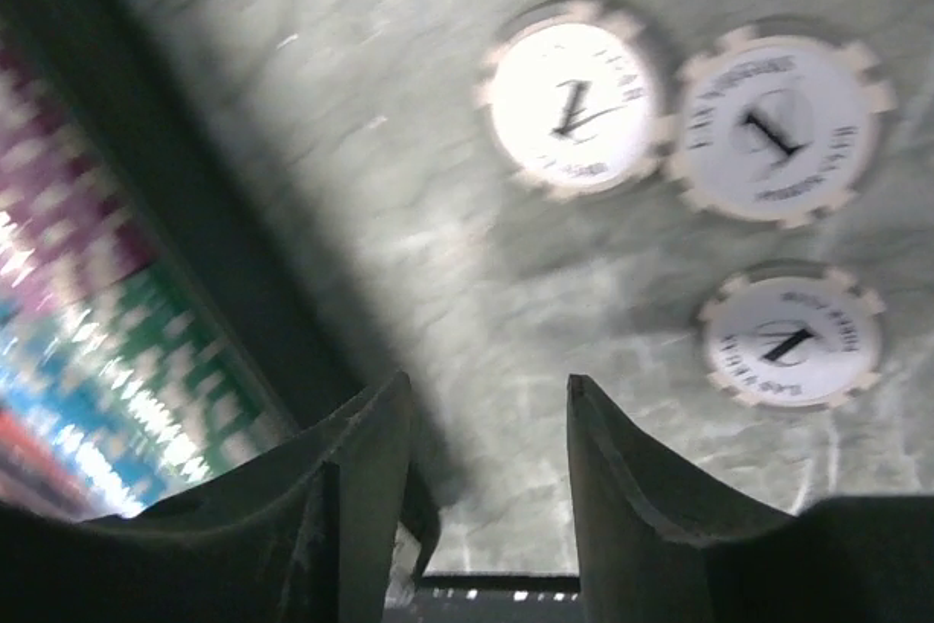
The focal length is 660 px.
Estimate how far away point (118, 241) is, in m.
0.145
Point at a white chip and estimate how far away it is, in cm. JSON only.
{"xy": [788, 99], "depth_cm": 11.8}
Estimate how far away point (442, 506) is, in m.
0.225
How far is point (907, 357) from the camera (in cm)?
14.1
